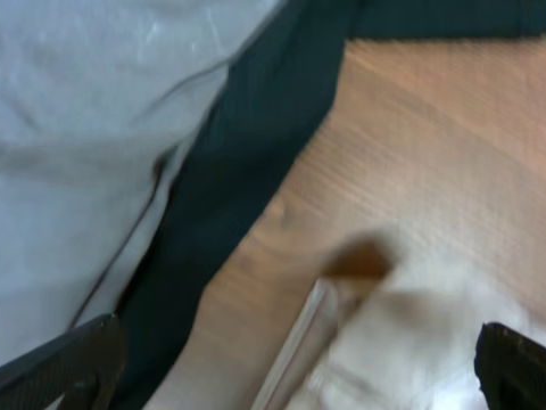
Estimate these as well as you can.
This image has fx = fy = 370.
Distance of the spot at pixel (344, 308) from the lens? 189 mm
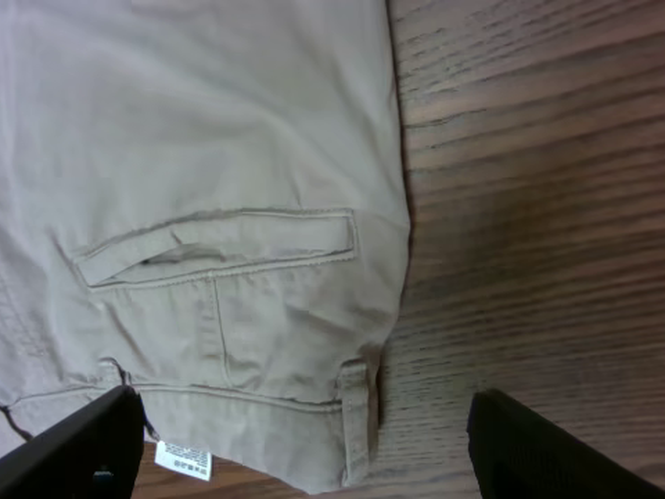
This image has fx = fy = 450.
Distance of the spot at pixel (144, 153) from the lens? 215 mm
